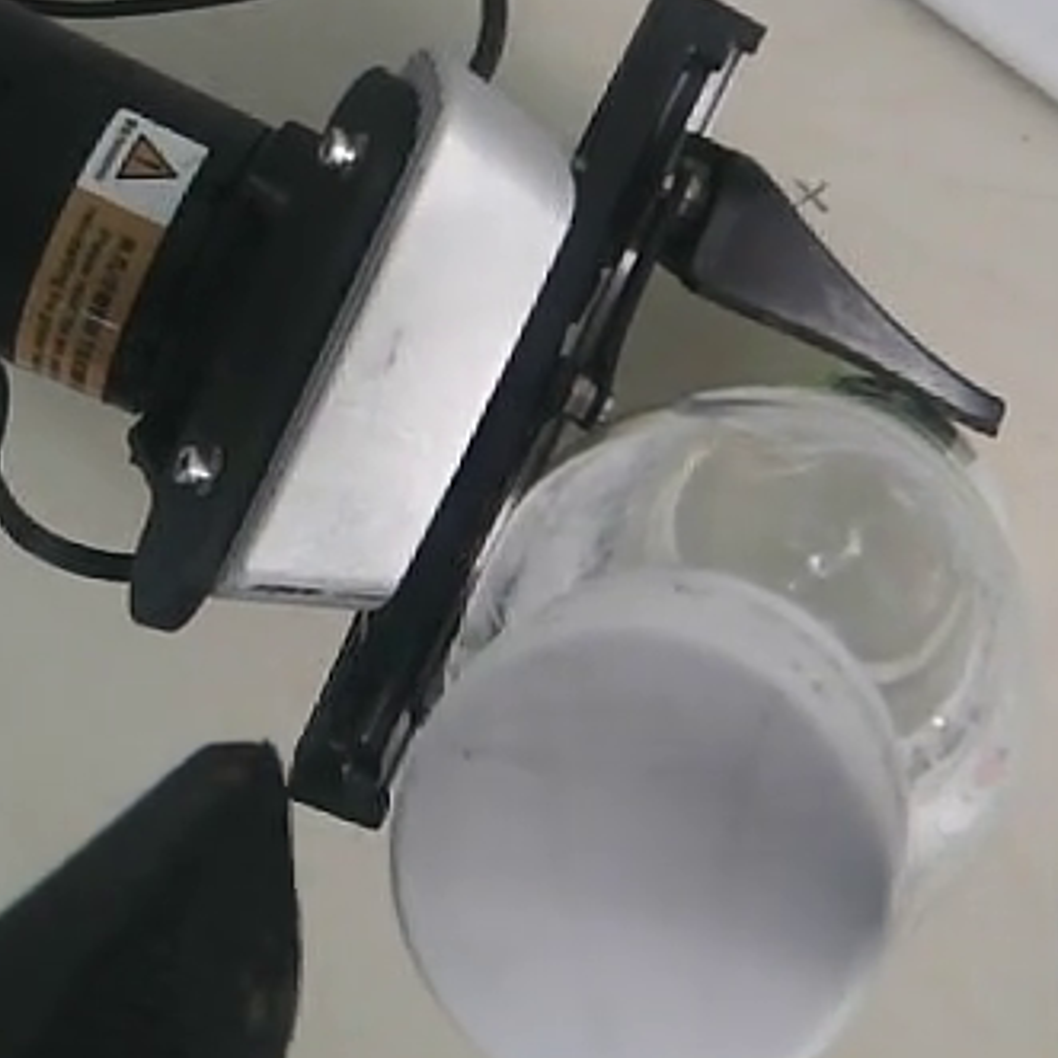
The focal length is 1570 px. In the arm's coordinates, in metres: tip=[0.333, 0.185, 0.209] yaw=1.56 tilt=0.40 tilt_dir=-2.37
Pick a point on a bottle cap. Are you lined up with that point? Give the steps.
Bottle cap: pixel (644, 880)
Going straight down, the gripper lands at: (694, 861)
Gap right in the image ≈ -0.003 m
Gap up in the image ≈ -0.001 m
Image right, in the arm's axes = (cos(yaw), sin(yaw)) = (cos(1.56), sin(1.56)) = (0.011, 1.000)
Image up, in the arm's axes = (-sin(yaw), cos(yaw)) = (-1.000, 0.011)
Move = gap right × image right + gap up × image up = -0.003 × (0.011, 1.000) + (-0.001) × (-1.000, 0.011) = (0.001, -0.003) m
New position = tip + move = (0.333, 0.185) + (0.001, -0.003) = (0.334, 0.182) m
Distance to move = √(0.001² + (-0.003)²) = 0.003 m
Lined up (within 0.02 m)? 0.003 < 0.02, so yes
